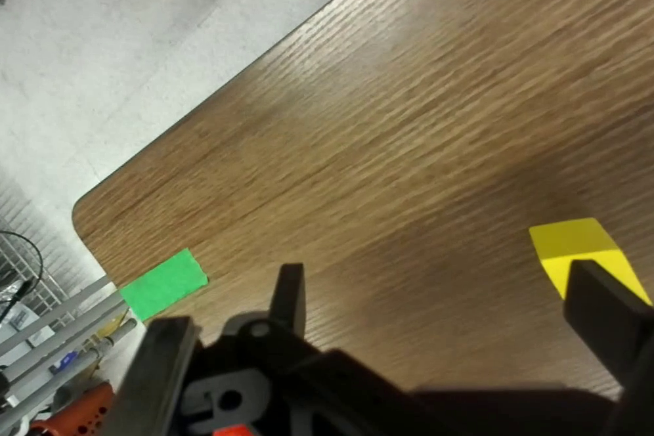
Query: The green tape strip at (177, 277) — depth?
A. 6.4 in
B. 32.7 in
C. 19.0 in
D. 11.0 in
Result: D
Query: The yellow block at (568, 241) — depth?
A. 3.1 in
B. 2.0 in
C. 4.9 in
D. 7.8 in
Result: D
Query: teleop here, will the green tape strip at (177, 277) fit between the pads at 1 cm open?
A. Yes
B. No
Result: B
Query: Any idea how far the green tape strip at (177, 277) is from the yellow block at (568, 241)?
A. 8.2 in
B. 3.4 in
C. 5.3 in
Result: A
